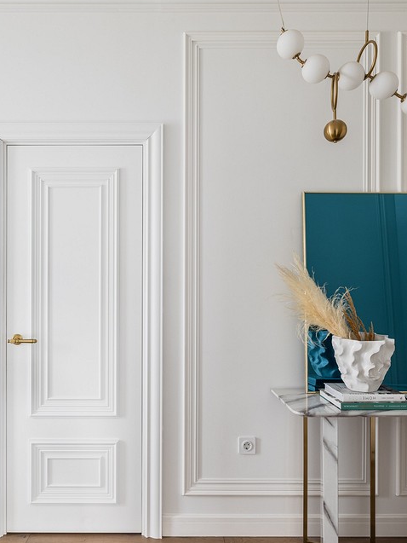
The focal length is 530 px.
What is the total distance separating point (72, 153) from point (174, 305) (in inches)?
36.3

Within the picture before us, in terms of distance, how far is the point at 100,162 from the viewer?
8.63 ft

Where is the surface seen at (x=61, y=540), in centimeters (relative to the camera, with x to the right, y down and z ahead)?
(-70, 133, 256)

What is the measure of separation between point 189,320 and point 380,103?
145 centimetres

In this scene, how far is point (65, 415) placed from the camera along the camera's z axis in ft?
8.64

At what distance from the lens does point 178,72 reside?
8.67 ft

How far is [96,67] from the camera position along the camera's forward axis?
2.63m

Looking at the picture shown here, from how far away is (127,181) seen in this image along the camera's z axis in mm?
2644

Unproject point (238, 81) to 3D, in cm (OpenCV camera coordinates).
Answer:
(18, -95, 266)

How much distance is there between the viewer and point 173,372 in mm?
2642

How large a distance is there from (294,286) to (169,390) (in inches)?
32.4

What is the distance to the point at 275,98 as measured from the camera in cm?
267

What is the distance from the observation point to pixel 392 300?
2.64m

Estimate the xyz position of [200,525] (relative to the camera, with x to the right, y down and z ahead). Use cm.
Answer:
(-2, 128, 264)

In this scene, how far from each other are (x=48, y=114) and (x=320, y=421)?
2056mm

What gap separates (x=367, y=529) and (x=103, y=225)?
2029mm

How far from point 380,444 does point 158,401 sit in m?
1.14

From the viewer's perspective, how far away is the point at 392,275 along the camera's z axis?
2.65m
